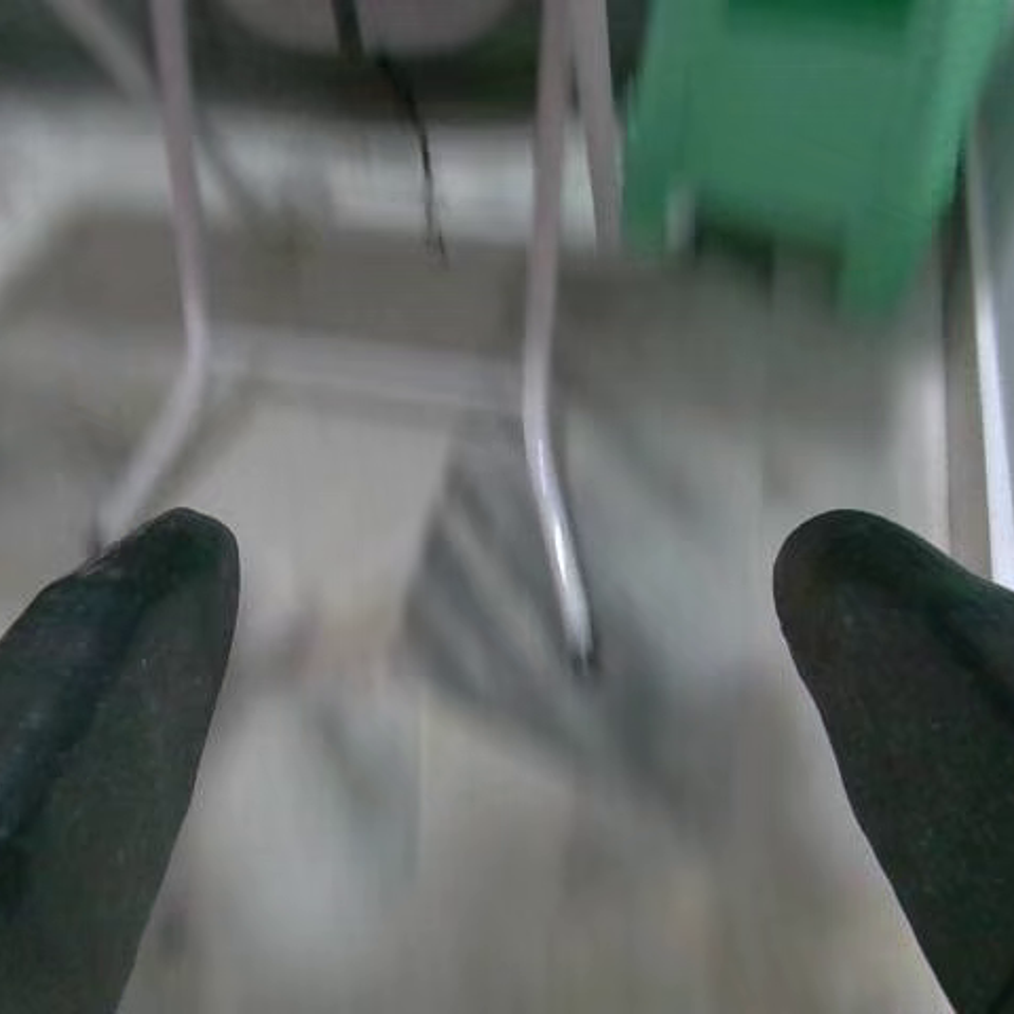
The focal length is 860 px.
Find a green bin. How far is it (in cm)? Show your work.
Position in the image: (795, 129)
Opposite edges: (638, 69), (955, 158)
Span in the image = sqrt((955 - 638)^2 + (158 - 69)^2) = 329 px
Real span: about 33.9 cm
Depth = focal length * real span / span in the image = 860 * 33.9 / 329 = 88.6 cm
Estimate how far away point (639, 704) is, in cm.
76.5
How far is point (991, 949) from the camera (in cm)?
6.7
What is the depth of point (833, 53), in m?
0.792
